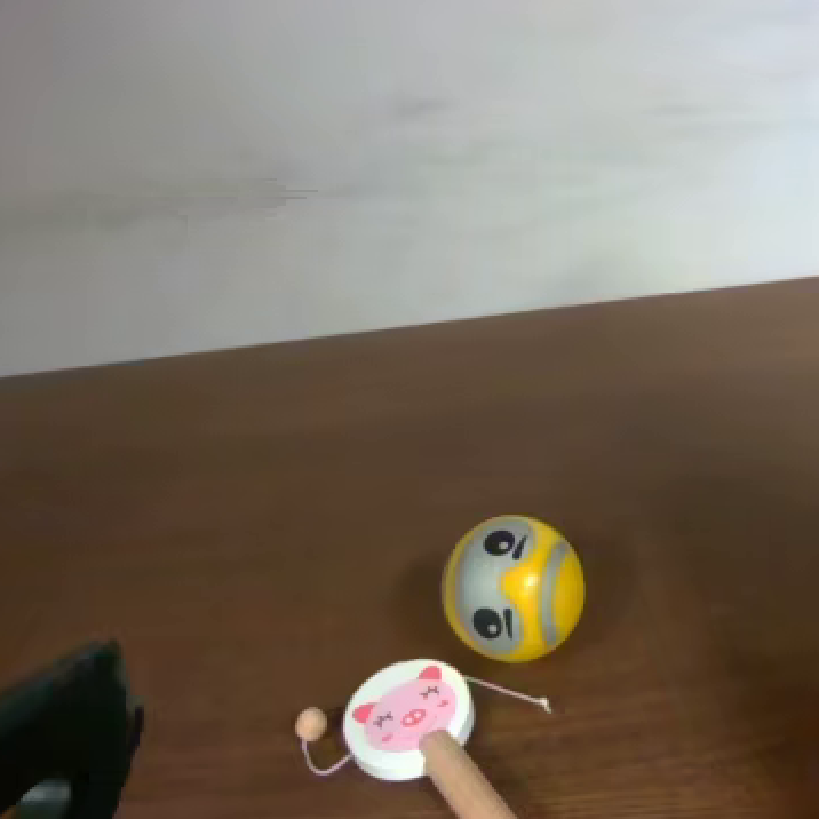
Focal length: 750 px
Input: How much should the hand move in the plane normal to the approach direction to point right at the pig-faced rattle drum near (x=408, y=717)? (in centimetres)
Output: 3.3 to the left / 15.4 down
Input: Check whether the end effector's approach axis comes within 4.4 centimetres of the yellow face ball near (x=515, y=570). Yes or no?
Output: no
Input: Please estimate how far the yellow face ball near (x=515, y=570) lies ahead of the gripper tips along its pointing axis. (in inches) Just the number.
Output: 6.1
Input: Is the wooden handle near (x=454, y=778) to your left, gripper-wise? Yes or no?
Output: yes
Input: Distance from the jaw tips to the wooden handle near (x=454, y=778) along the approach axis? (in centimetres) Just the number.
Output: 10.3
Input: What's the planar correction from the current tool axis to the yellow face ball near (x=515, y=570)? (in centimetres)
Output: 0.8 to the right / 10.5 down
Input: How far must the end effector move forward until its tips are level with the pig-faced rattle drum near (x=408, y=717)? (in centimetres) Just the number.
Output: 13.1
